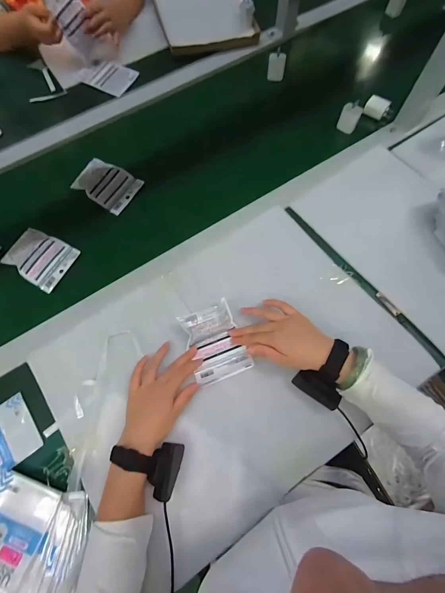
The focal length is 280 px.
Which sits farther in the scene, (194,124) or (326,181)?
(194,124)

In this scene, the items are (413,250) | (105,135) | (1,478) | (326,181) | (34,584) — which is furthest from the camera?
(105,135)

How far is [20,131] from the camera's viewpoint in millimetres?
1040

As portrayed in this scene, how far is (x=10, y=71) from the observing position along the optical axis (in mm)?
929

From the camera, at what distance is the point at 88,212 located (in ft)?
2.431

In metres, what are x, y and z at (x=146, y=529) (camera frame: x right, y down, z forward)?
(-0.104, 0.319, 0.386)

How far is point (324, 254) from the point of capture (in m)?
0.535

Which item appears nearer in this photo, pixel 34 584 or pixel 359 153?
pixel 34 584

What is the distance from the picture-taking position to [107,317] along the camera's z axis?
0.504 m

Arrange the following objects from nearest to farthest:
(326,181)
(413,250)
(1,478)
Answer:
(1,478)
(413,250)
(326,181)

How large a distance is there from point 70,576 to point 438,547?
0.442 metres

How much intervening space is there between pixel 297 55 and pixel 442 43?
0.781 meters

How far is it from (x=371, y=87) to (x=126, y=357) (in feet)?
4.781

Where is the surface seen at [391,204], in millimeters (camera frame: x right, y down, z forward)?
(320, -174, 535)

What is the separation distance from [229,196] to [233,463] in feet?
2.178

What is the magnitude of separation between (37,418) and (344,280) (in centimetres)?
56.9

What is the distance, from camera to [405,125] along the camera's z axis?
64.8cm

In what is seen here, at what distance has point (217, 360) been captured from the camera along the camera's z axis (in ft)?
1.568

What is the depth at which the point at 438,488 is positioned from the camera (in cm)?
34.1

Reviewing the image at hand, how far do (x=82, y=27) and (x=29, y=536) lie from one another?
1.024m

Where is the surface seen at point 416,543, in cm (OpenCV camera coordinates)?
(16.4, 20.8, 23.8)

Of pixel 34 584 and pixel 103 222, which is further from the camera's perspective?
pixel 103 222

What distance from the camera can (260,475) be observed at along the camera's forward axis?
0.445 metres
